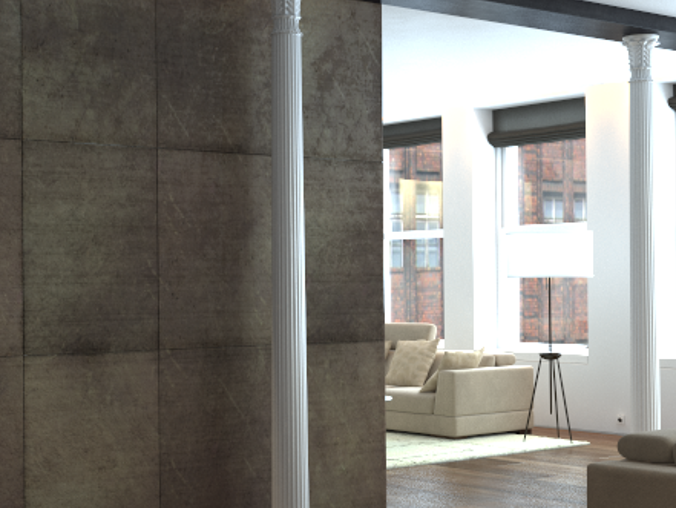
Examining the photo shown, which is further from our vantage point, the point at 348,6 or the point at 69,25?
the point at 348,6

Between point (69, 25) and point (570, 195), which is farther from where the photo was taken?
point (570, 195)

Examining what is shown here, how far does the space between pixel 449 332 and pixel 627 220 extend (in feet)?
7.65

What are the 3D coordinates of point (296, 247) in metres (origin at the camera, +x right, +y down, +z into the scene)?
(-0.21, -0.03, 6.91)

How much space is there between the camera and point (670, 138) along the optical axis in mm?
11833

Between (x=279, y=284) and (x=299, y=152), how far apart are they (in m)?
0.68

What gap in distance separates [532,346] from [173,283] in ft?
22.5

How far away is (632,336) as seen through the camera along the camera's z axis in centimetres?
890

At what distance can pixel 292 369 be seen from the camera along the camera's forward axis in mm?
6877

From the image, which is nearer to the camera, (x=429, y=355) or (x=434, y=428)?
(x=434, y=428)

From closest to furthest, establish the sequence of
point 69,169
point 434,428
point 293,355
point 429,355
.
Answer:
point 69,169 < point 293,355 < point 434,428 < point 429,355

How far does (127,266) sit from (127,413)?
719 mm

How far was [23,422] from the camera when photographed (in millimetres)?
6202

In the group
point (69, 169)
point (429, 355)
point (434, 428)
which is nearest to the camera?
point (69, 169)

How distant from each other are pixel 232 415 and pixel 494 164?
695 centimetres

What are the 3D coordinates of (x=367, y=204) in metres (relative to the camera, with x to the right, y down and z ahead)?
(0.16, -0.27, 7.65)

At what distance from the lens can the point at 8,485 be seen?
20.1 feet

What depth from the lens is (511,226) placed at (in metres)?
13.3

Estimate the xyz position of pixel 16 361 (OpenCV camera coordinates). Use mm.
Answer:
(-1485, 496, 6180)

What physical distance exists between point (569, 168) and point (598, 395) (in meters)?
2.16

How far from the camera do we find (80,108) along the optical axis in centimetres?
644

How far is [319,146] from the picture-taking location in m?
7.43

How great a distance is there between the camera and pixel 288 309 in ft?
22.6
